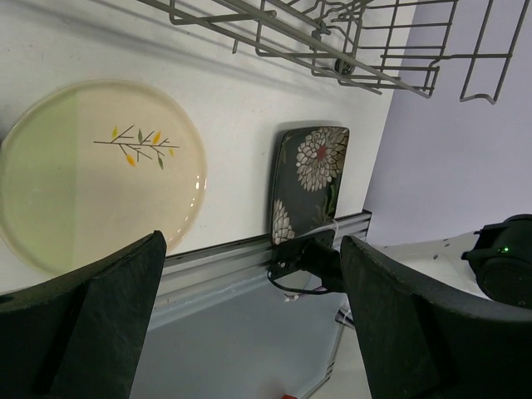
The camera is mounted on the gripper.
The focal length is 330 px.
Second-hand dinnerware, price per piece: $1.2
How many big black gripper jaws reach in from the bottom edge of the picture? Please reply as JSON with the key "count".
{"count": 2}
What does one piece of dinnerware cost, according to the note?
$1.2 per piece
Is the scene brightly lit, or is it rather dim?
Rather dim
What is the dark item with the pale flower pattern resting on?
It is resting on the white tabletop.
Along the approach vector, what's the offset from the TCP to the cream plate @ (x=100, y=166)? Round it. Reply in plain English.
Something like 14 centimetres.
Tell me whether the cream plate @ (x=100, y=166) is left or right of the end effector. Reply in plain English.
Hmm, left.
